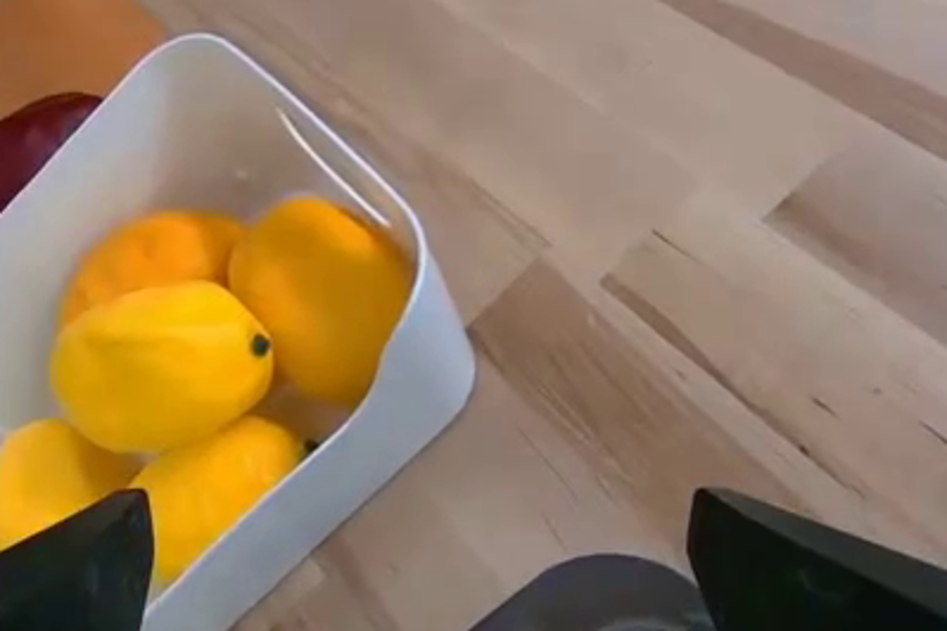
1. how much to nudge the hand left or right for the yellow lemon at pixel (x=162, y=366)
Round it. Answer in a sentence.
My estimate is 3 inches to the left.
